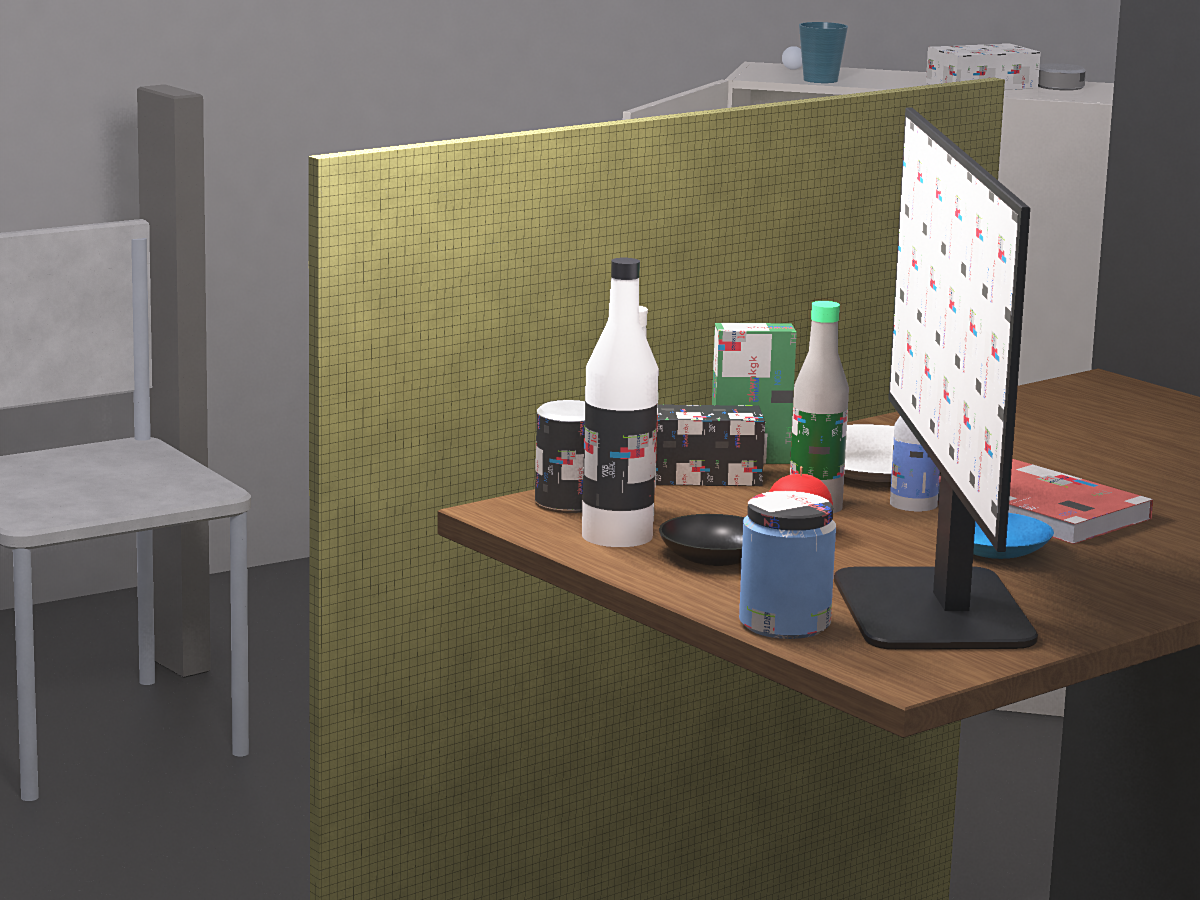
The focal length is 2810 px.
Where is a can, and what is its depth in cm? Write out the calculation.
Position in the image: (560, 456)
Opposite edges: (558, 511), (561, 400)
Size in pixels = √((561 - 558)² + (511 - 400)²) = 111 px
Physical size ≈ 12.2 cm
Depth = focal length · physical size / size in pixels = 2810 · 12.2 / 111 = 308.8 cm
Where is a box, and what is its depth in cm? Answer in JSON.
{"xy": [758, 377], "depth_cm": 324.9}
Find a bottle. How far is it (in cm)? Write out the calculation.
Position in the image: (821, 406)
Opposite edges: (816, 477), (826, 301)
Size in pixels = √((826 - 816)² + (477 - 301)²) = 176 px
Physical size ≈ 19.4 cm
Depth = focal length · physical size / size in pixels = 2810 · 19.4 / 176 = 309.7 cm
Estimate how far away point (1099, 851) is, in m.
3.887
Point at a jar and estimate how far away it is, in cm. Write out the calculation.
Position in the image: (787, 565)
Opposite edges: (784, 638), (791, 491)
Size in pixels = √((791 - 784)² + (638 - 491)²) = 147 px
Physical size ≈ 14.3 cm
Depth = focal length · physical size / size in pixels = 2810 · 14.3 / 147 = 273.4 cm
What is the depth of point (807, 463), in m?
3.087
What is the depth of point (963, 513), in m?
2.751
